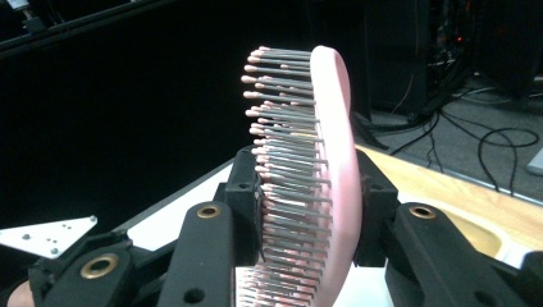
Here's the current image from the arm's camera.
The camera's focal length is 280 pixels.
Depth of the bristles at <282, 159> from the viewer?
=> 87 mm
If you measured straight from point <492, 181> to the bristles at <282, 159> with a ruler, what would you get?
=> 1414 mm
What's the length of the vector from point <28, 196> to point <76, 237>?
=> 857 mm
Depth to point <208, 110>, please.
=> 1269 mm
depth of point <28, 196>
=> 936 mm
